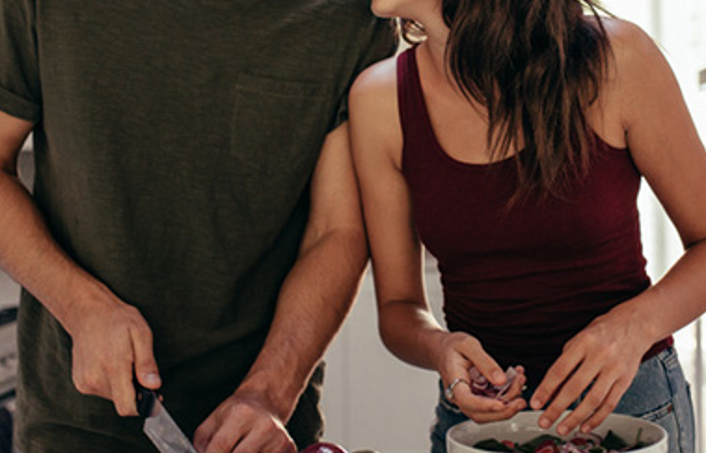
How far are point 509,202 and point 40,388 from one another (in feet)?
2.28

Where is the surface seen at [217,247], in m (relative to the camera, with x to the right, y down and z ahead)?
(-0.18, 0.03, 1.52)

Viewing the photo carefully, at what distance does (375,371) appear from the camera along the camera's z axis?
3899 mm

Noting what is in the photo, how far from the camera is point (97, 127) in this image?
1483 millimetres

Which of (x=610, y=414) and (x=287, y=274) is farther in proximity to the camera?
(x=287, y=274)

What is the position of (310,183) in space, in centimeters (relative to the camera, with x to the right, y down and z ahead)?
(-6, -6, 156)

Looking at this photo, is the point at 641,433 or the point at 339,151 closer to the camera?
the point at 641,433

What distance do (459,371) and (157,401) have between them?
32cm

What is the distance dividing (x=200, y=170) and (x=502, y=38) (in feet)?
1.43

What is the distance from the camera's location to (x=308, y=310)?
1.45 meters

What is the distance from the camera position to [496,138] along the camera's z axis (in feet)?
4.58

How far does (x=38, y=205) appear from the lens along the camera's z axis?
1.58 m

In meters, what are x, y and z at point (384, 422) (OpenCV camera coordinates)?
(0.11, 0.67, 3.91)

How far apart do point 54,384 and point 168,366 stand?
157 millimetres

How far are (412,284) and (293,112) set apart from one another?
0.28m

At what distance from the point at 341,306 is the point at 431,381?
7.98 feet

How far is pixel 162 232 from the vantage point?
1511mm

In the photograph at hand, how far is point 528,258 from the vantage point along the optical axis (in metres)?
1.39

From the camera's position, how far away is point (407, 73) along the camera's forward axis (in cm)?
146

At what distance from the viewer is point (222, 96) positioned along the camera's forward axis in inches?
59.0
